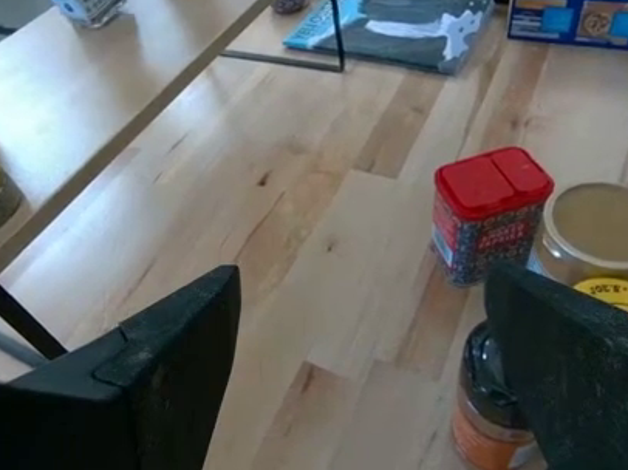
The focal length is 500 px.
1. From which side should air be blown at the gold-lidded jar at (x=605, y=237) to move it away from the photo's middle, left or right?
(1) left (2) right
(1)
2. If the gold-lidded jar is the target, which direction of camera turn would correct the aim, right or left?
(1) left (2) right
(2)
